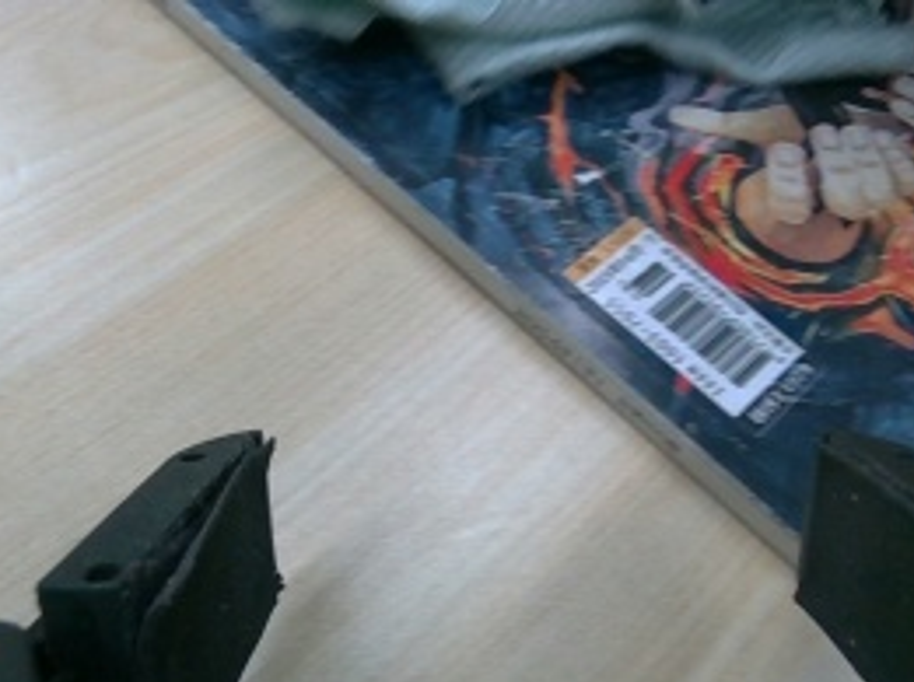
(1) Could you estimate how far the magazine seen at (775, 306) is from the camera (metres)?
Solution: roughly 0.133 m
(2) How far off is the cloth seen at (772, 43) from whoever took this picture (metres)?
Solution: roughly 0.166 m
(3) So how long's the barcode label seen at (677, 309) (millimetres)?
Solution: roughly 36 mm
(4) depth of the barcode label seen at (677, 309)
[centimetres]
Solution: roughly 13.2 cm
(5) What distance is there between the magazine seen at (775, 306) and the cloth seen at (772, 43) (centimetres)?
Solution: roughly 7.1 cm
